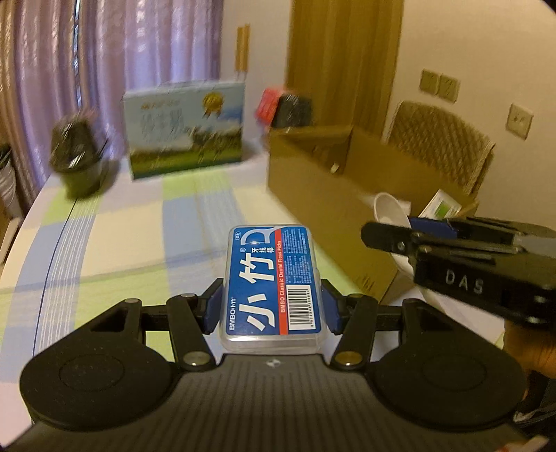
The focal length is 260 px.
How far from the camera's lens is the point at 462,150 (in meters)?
0.66

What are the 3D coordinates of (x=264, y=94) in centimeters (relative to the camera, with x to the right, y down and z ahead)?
(-2.3, -34.1, 64.0)

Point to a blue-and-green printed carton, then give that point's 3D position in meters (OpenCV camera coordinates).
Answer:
(184,128), at (-0.198, -0.206, 0.531)

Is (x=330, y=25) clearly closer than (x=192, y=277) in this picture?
No

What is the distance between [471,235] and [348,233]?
0.627ft

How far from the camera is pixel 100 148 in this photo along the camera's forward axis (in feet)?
1.56

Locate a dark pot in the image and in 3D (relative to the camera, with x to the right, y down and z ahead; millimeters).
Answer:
[74,160], at (-407, -125, 408)

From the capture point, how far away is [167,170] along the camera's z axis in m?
0.57

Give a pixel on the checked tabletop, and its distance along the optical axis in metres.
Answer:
[114,250], 0.372 metres

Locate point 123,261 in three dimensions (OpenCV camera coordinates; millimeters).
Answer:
(-235, 64, 356)

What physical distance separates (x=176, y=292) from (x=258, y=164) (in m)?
0.41

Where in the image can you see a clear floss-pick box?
[274,281]

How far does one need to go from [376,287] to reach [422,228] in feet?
0.50

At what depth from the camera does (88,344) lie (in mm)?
54

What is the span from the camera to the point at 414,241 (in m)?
0.13

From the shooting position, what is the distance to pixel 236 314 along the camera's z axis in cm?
12.3

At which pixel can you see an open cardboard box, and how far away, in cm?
[323,208], 37.9 cm

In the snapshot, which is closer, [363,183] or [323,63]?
[363,183]

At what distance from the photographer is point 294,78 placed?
2.425 feet

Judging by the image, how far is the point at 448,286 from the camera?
9.9 centimetres

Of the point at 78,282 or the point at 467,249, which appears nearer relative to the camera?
the point at 467,249

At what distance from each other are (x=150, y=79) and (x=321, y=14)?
1.01 m
